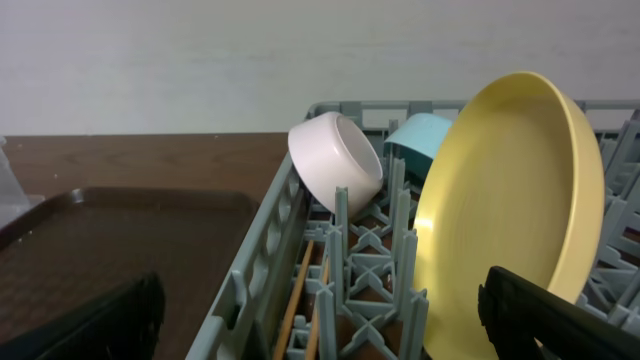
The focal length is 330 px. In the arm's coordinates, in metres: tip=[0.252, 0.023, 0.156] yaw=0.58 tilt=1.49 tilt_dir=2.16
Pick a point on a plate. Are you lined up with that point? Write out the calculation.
Plate: at (510, 200)
Going straight down, the gripper lands: below the picture
Gap right in the picture ≈ 0.123 m
Gap up in the picture ≈ 0.113 m
Picture right, in the arm's axes = (cos(yaw), sin(yaw)) = (cos(0.58), sin(0.58)) = (0.836, 0.548)
Picture up, in the arm's axes = (-sin(yaw), cos(yaw)) = (-0.548, 0.836)
Move = gap right × picture right + gap up × picture up = 0.123 × (0.836, 0.548) + 0.113 × (-0.548, 0.836) = (0.041, 0.162) m
Goal = tip + move = (0.252, 0.023) + (0.041, 0.162) = (0.293, 0.185) m
Length of the move = √(0.041² + 0.162²) = 0.167 m
Lined up (within 0.02 m)? 0.167 ≥ 0.02, so no
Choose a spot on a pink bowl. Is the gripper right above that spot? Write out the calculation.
Pink bowl: at (335, 160)
Going straight down, the gripper lands: below the picture
Gap right in the picture ≈ 0.011 m
Gap up in the picture ≈ 0.209 m
Picture right, in the arm's axes = (cos(yaw), sin(yaw)) = (cos(0.58), sin(0.58)) = (0.836, 0.548)
Picture up, in the arm's axes = (-sin(yaw), cos(yaw)) = (-0.548, 0.836)
Move = gap right × picture right + gap up × picture up = 0.011 × (0.836, 0.548) + 0.209 × (-0.548, 0.836) = (-0.105, 0.181) m
Goal = tip + move = (0.252, 0.023) + (-0.105, 0.181) = (0.147, 0.204) m
Length of the move = √((-0.105)² + 0.181²) = 0.209 m
Lined up (within 0.02 m)? 0.209 ≥ 0.02, so no
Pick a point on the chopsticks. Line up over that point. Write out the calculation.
Chopsticks: at (290, 312)
Going straight down, the gripper lands: below the picture
Gap right in the picture ≈ -0.034 m
Gap up in the picture ≈ 0.109 m
Picture right, in the arm's axes = (cos(yaw), sin(yaw)) = (cos(0.58), sin(0.58)) = (0.836, 0.548)
Picture up, in the arm's axes = (-sin(yaw), cos(yaw)) = (-0.548, 0.836)
Move = gap right × picture right + gap up × picture up = -0.034 × (0.836, 0.548) + 0.109 × (-0.548, 0.836) = (-0.088, 0.072) m
Goal = tip + move = (0.252, 0.023) + (-0.088, 0.072) = (0.164, 0.095) m
Length of the move = √((-0.088)² + 0.072²) = 0.114 m
Already lined up (within 0.02 m)? 0.114 ≥ 0.02, so no
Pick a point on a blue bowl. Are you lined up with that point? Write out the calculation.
Blue bowl: at (424, 140)
Going straight down, the gripper lands: below the picture
Gap right in the picture ≈ 0.099 m
Gap up in the picture ≈ 0.227 m
Picture right, in the arm's axes = (cos(yaw), sin(yaw)) = (cos(0.58), sin(0.58)) = (0.836, 0.548)
Picture up, in the arm's axes = (-sin(yaw), cos(yaw)) = (-0.548, 0.836)
Move = gap right × picture right + gap up × picture up = 0.099 × (0.836, 0.548) + 0.227 × (-0.548, 0.836) = (-0.042, 0.244) m
Goal = tip + move = (0.252, 0.023) + (-0.042, 0.244) = (0.210, 0.267) m
Length of the move = √((-0.042)² + 0.244²) = 0.248 m
Lined up (within 0.02 m)? 0.248 ≥ 0.02, so no
